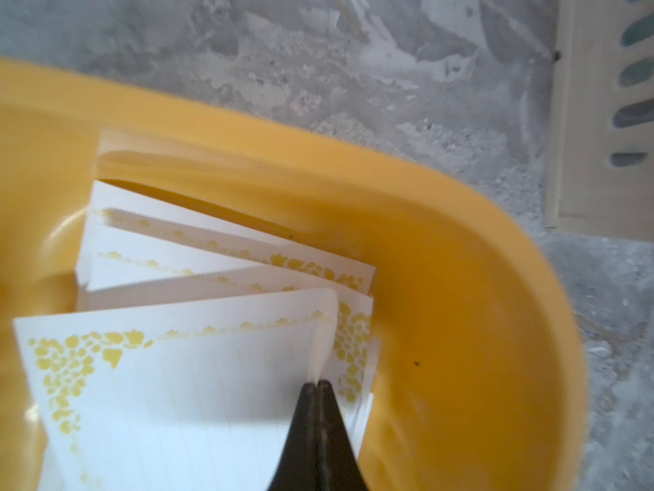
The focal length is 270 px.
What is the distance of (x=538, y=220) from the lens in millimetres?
123

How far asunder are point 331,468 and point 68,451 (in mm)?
103

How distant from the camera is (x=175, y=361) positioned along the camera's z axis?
95mm

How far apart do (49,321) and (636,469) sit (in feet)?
0.898

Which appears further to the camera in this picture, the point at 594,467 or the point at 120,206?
the point at 594,467

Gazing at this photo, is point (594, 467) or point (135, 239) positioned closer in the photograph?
point (135, 239)

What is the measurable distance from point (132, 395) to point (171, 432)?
19mm

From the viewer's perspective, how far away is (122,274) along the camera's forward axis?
9.1 cm

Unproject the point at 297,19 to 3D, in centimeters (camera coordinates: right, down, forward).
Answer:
(-1.1, -7.7, 9.9)

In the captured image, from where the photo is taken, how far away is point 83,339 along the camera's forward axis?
9.0cm

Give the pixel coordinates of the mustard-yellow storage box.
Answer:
(451, 297)

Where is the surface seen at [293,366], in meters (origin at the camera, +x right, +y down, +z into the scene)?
(-0.013, 0.041, 0.099)

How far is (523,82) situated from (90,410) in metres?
0.201

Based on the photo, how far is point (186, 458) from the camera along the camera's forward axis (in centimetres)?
10.1

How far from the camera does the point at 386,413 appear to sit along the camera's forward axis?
11.1 cm

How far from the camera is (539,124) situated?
0.117m

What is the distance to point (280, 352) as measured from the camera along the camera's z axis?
9.8 centimetres

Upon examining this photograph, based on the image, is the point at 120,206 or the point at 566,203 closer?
the point at 120,206
